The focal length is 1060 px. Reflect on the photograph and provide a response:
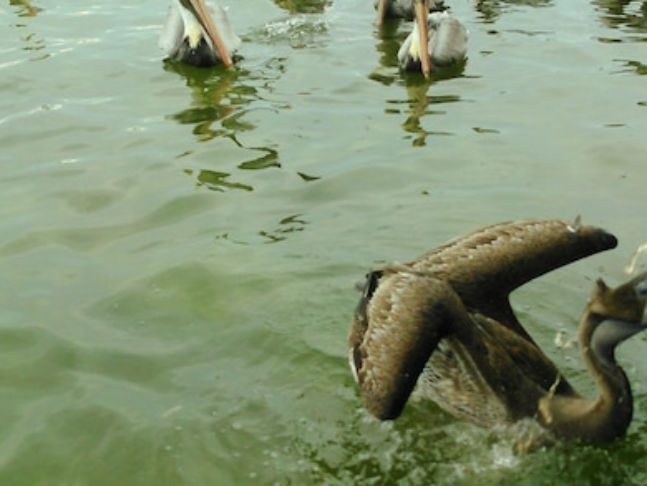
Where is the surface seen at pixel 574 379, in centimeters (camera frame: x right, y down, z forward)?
(109, 59, 461)

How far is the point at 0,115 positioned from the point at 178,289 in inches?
127

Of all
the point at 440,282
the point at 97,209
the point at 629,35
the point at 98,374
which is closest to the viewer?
the point at 440,282

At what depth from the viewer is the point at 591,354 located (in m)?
3.76

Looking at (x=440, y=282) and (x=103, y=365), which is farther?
(x=103, y=365)

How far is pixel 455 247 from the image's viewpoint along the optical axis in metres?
4.33

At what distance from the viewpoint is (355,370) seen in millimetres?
4155

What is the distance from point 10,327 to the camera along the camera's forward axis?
511cm

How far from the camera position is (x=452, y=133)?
730 centimetres

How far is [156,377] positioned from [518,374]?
61.4 inches

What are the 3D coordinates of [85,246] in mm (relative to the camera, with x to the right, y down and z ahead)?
(-1298, 17, 5864)

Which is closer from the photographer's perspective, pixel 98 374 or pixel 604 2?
pixel 98 374

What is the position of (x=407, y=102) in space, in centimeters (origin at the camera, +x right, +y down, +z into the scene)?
(63, -106, 796)

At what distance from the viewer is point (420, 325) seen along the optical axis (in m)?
3.79

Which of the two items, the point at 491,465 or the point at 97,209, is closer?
the point at 491,465

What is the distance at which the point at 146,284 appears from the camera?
5.42 metres

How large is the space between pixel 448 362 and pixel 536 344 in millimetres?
636

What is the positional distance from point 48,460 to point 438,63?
5.33 metres

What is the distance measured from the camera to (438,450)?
4.22m

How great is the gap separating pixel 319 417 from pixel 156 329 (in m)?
1.09

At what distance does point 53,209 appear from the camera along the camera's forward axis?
630 centimetres

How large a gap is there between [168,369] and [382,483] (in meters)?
1.20

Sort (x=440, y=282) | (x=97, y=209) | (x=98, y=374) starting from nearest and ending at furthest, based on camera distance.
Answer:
1. (x=440, y=282)
2. (x=98, y=374)
3. (x=97, y=209)
